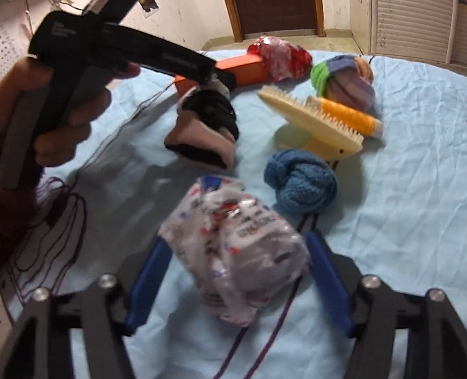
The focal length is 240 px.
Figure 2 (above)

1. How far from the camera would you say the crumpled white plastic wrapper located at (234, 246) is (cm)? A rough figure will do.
9cm
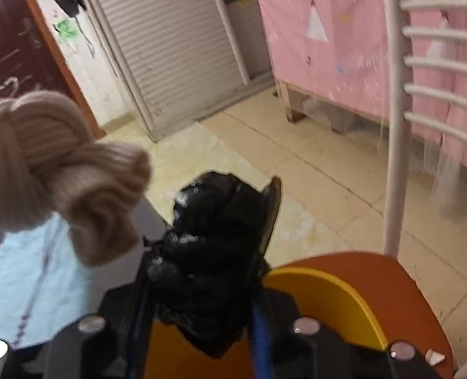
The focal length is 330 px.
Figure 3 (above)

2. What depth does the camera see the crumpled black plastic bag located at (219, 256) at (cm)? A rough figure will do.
9cm
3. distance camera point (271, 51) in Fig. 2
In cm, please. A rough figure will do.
20cm
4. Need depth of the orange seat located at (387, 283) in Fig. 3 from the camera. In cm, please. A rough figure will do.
47cm
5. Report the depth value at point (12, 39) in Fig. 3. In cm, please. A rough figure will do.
180cm
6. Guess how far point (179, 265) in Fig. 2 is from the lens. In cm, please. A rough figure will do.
13cm
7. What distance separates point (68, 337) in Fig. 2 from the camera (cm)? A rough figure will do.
6cm
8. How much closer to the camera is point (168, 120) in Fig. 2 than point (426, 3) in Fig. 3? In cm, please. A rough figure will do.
5cm
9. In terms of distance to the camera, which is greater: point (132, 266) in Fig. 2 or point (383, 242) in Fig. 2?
point (383, 242) in Fig. 2
